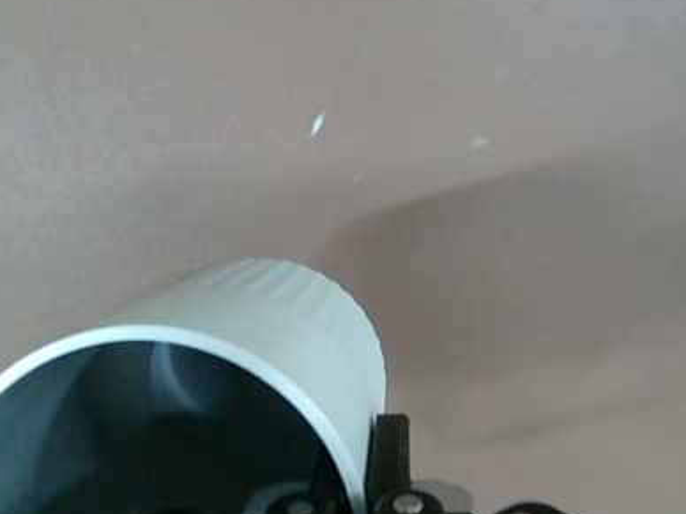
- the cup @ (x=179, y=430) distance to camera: 22 cm
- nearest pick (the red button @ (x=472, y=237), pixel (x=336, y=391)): Red button not found
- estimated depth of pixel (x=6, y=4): 26 cm
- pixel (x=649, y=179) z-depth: 24 cm
